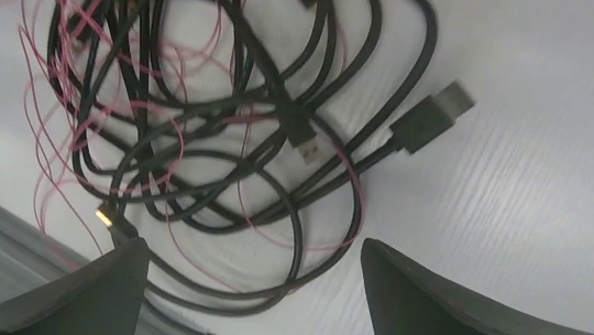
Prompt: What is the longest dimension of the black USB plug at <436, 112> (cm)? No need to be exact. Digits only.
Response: 4

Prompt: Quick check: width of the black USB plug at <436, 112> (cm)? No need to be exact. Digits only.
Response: 2

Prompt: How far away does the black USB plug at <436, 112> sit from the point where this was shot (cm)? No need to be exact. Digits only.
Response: 21

